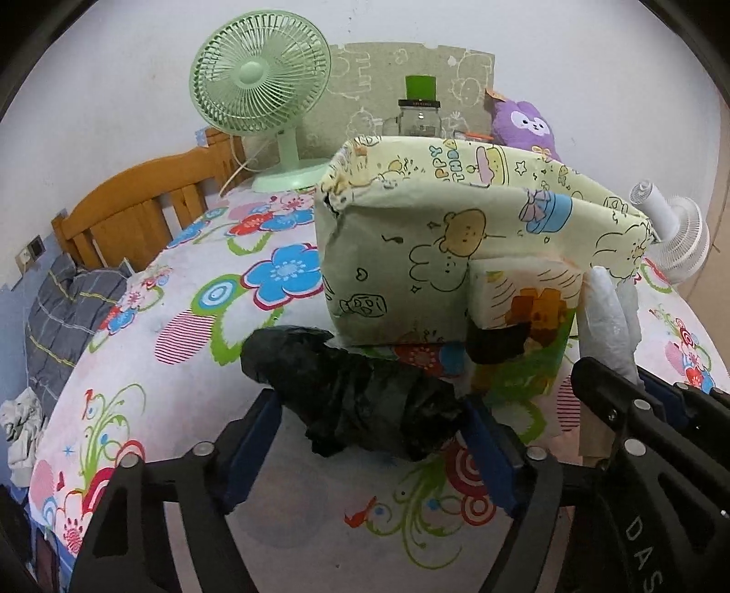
**Question:** How far does the spot at pixel [498, 447] sit from the spot at pixel [261, 371]? [m] Tell me briefly.
**Answer:** roughly 0.094 m

**Question:** How far would I have to move to get from the spot at pixel [502, 143] to the spot at pixel [322, 340] in a straight line? [m] Tell me briefly.
**Answer:** About 0.551 m, straight-line.

**Question:** From the camera, how far is the spot at pixel [261, 371]? [m] Tell me briefly.
**Answer:** The spot at pixel [261, 371] sits about 0.110 m away.

**Question:** I'd like the distance from the camera to the spot at pixel [343, 134]. [m] Tell me briefly.
**Answer:** 0.511 m or so.

**Question:** The spot at pixel [146, 327] is how far from the camera? [m] Tell me briefly.
**Answer:** Roughly 0.197 m from the viewpoint.

**Question:** Roughly how much farther back than the spot at pixel [498, 447] is the spot at pixel [322, 340]? [m] Tell me briefly.
**Answer:** That's about 0.047 m.

**Question:** From the spot at pixel [343, 134], how far is the spot at pixel [170, 389]? [m] Tell me briefly.
**Answer:** That's roughly 0.578 m.

